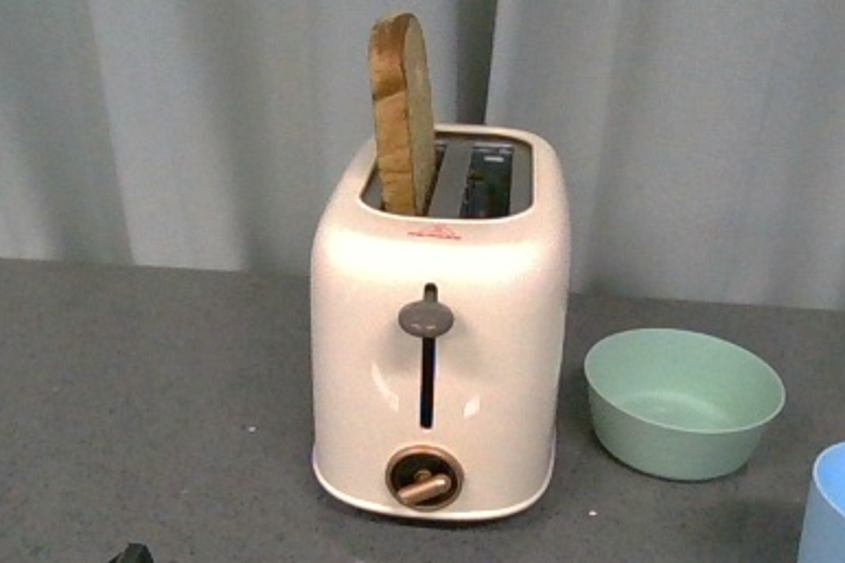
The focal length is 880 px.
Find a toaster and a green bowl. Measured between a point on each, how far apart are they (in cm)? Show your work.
Toaster: pixel (438, 307), depth: about 38.2 cm
Green bowl: pixel (688, 401), depth: about 58.7 cm
Gap in the image plane: about 17.7 cm
Depth gap = 58.7 - 38.2 = 20.5 cm
Straight-line distance = sqrt(gap in the image plane^2 + depth gap^2) = sqrt(17.7^2 + 20.5^2) = 27.1 cm
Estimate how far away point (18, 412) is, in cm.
57.1
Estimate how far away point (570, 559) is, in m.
0.459
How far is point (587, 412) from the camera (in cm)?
58.3
